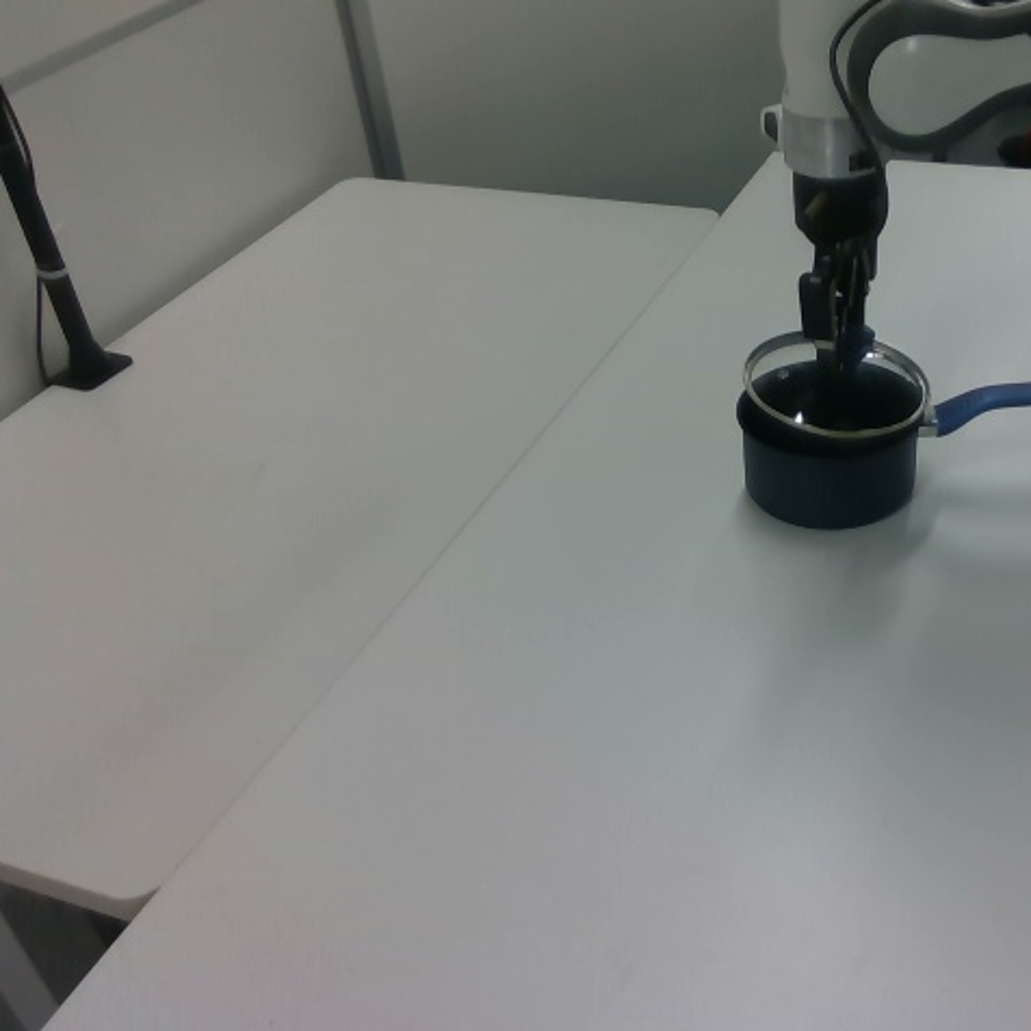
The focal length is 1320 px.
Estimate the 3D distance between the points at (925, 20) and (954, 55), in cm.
3.0
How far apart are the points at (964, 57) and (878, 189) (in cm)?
19.9
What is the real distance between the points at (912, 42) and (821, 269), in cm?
23.6
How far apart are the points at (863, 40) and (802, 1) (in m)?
0.090
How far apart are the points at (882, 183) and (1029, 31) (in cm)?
22.4
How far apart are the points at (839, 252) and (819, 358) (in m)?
0.098
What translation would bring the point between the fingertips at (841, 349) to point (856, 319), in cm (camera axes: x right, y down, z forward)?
1.5, -2.8, 1.1
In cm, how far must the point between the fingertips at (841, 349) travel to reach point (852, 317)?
3.4
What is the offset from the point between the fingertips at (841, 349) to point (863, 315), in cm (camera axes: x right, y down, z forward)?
2.0, -3.2, 0.6
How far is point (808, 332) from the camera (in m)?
1.098
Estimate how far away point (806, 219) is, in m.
1.070
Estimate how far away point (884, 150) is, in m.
1.032
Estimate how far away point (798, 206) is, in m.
1.074
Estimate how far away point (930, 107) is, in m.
0.882
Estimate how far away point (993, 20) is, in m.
0.859
